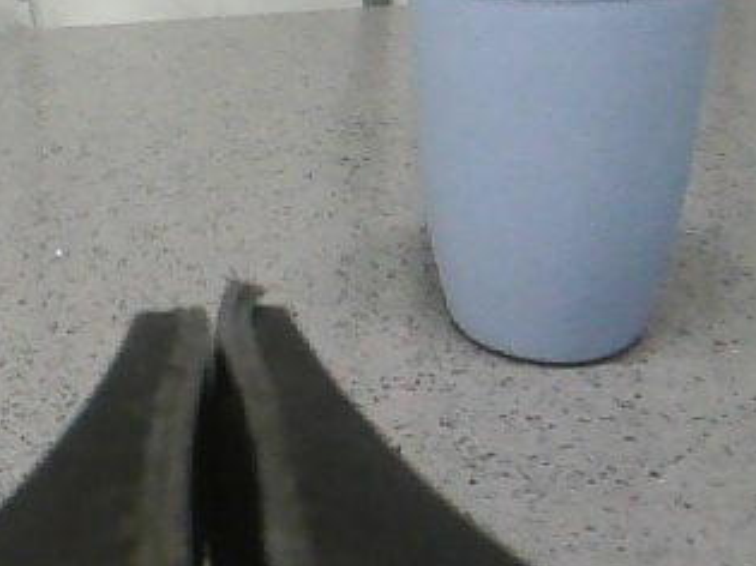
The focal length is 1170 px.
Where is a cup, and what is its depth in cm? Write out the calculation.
Location: (560, 39)
Opposite edges: (421, 147), (692, 147)
Span in the image = 692 - 421 = 271 px
Actual span ~ 6.6 cm
Distance = focal length * actual span / span in the image = 1170 * 6.6 / 271 = 28.5 cm
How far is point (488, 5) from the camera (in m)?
0.275
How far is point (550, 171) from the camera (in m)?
0.285
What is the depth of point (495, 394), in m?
0.303
